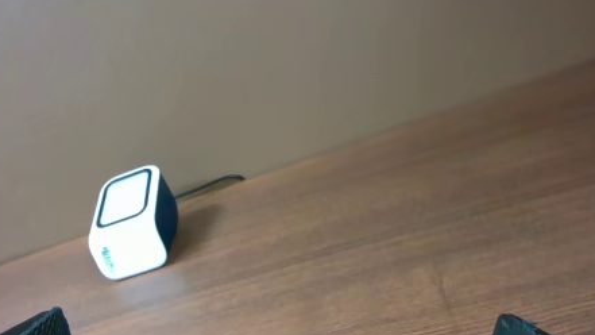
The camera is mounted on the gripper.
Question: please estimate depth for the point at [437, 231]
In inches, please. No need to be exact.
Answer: 16 inches.

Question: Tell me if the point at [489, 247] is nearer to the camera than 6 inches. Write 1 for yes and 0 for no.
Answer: 0

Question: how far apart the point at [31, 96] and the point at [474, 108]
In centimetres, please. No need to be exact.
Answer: 59 centimetres.

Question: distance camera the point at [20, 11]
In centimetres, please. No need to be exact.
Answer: 53 centimetres.

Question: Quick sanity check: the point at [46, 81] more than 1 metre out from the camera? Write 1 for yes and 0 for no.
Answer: 0

